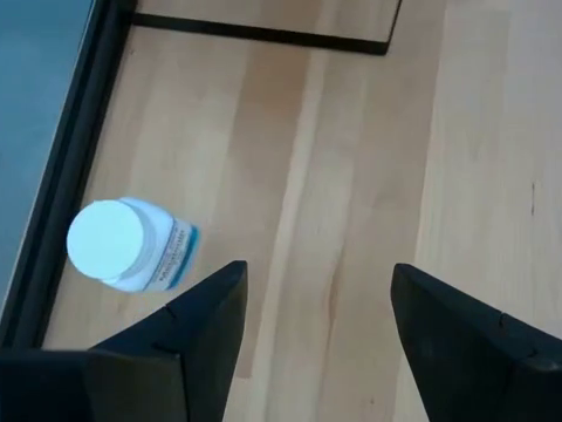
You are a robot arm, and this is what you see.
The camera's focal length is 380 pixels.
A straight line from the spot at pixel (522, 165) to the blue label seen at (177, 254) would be 23.9 centimeters long.
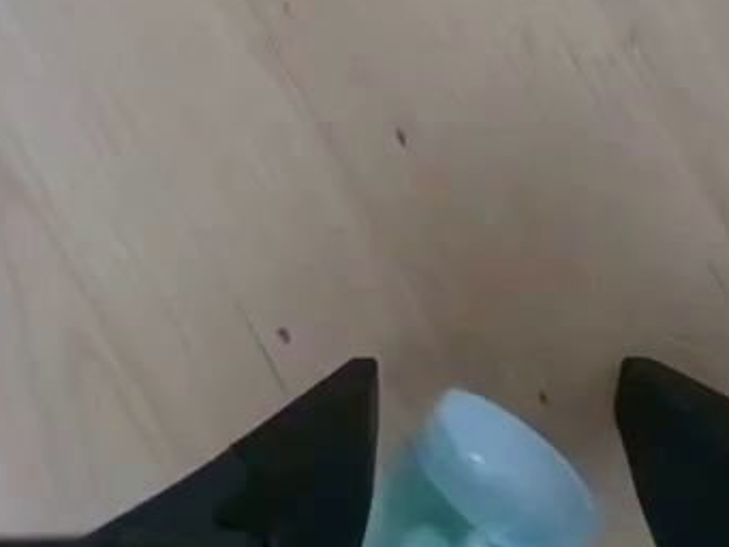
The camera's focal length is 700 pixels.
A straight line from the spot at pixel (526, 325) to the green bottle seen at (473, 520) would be 3.2 centimeters long.
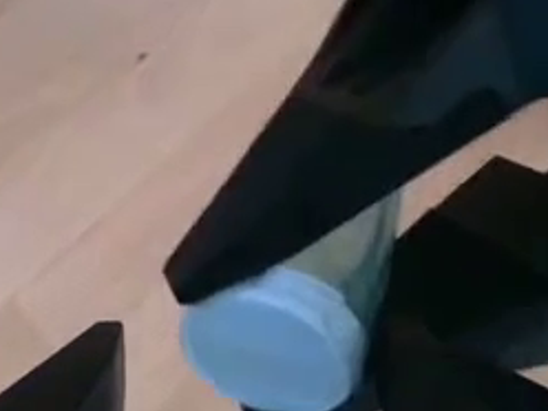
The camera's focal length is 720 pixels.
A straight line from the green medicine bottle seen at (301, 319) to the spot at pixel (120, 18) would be 24.7 centimeters long.
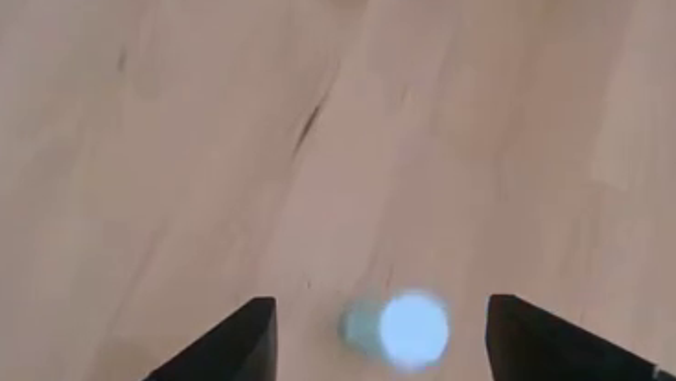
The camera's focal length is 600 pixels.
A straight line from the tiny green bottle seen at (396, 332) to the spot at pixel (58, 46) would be 19.5 centimeters long.
